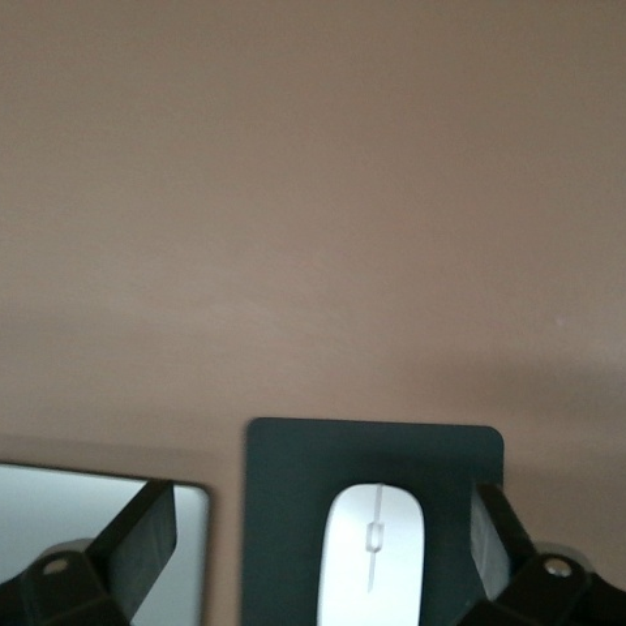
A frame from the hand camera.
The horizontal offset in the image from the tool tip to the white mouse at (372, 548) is 0.020 metres to the right.
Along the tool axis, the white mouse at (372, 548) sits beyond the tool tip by 0.123 metres.
